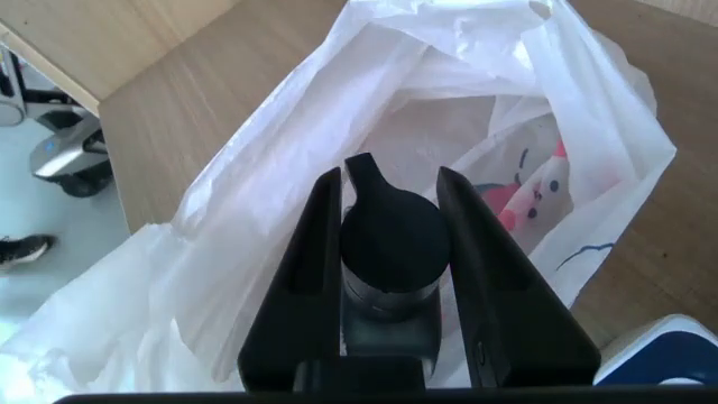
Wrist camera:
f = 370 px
The vector from pixel [226, 265] to the black cap @ [393, 253] has a length of 17.7 cm.
In this image, the depth of the black cap @ [393, 253] is roughly 9.9 cm.
Pixel [38, 104] sits 142.7 cm from the camera.
The camera is separated from pixel [21, 372] by 16.9 cm.
